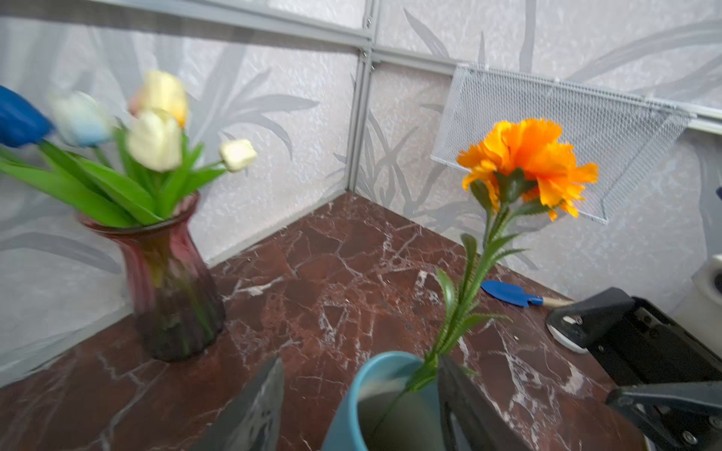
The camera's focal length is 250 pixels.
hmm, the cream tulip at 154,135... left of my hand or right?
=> Measured against the claw, the cream tulip at 154,135 lies left.
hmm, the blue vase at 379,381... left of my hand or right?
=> Measured against the claw, the blue vase at 379,381 lies right.
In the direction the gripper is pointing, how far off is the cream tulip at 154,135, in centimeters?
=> The remaining forward travel before the fingers are even with the cream tulip at 154,135 is 12.8 centimeters.
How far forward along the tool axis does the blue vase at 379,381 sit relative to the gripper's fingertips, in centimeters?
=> Looking down the gripper's axis, the fingertips are behind the blue vase at 379,381 by 4.9 centimeters.
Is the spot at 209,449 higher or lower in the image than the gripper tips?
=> In the image, the spot at 209,449 appears lower than the gripper tips.
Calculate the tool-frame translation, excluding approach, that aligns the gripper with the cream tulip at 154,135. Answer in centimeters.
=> To center the cream tulip at 154,135 on the tool axis, the gripper moves 14.4 centimeters to the left and 6.0 centimeters up.
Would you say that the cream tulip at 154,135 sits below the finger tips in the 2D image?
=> No.
